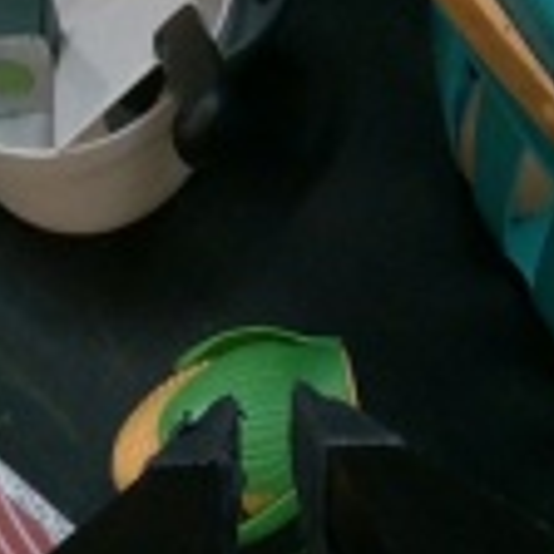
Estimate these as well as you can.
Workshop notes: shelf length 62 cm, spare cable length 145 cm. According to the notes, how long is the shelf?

The shelf is 62 cm long.

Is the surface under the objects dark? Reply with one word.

Yes

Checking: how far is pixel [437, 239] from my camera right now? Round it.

about 29 cm

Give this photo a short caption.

Gripper over a green and orange object

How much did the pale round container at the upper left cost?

I can't tell its price from the photo.

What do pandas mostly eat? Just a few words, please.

Mostly bamboo

